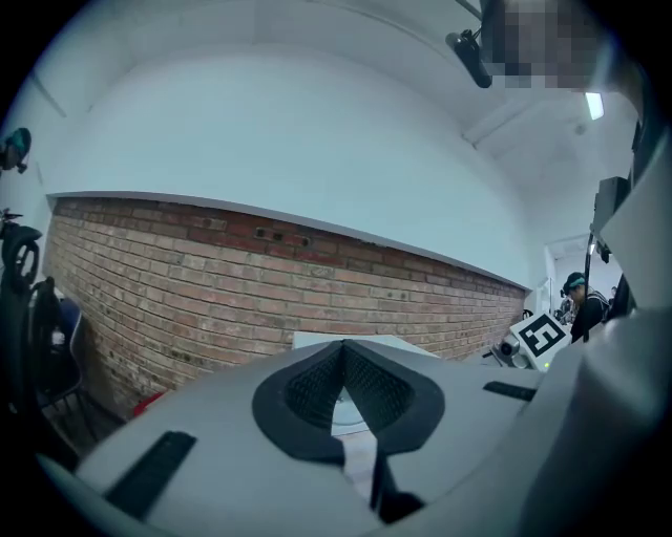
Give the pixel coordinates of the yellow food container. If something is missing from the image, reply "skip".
skip

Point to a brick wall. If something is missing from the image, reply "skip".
(x=211, y=284)

